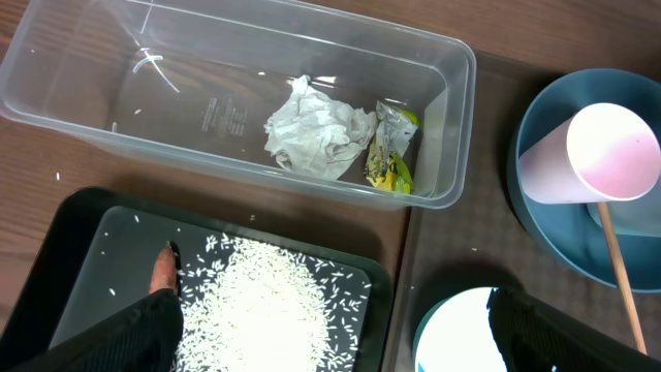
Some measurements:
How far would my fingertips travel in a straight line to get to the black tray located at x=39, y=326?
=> 292 mm from the fingertips.
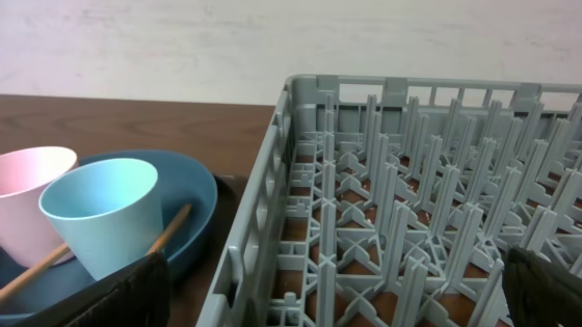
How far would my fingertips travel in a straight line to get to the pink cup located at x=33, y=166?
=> 327 mm from the fingertips.
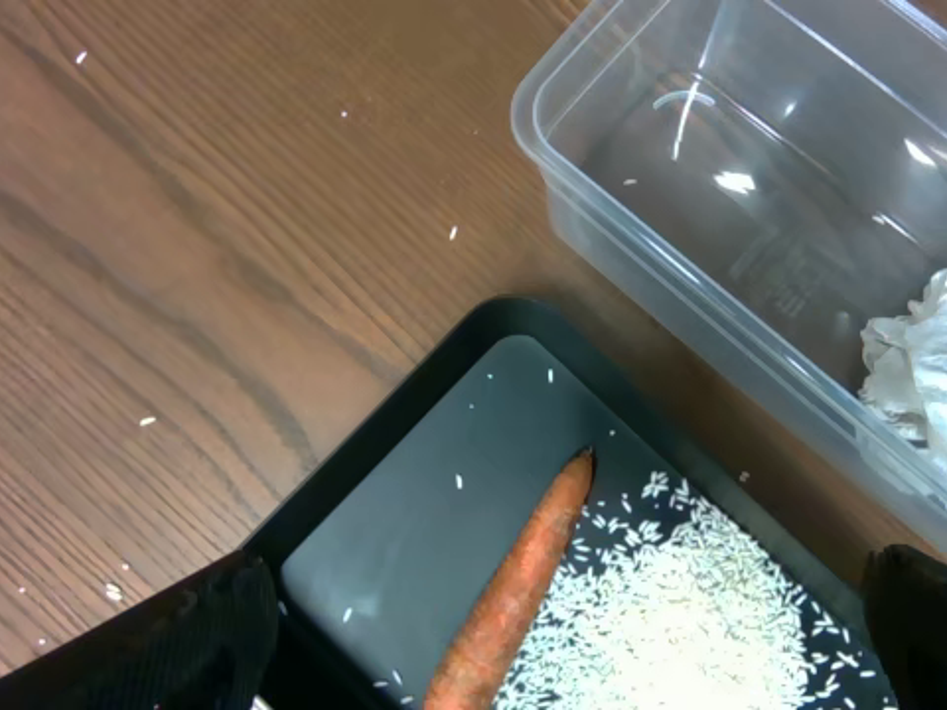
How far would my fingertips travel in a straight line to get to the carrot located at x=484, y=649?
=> 191 mm from the fingertips.
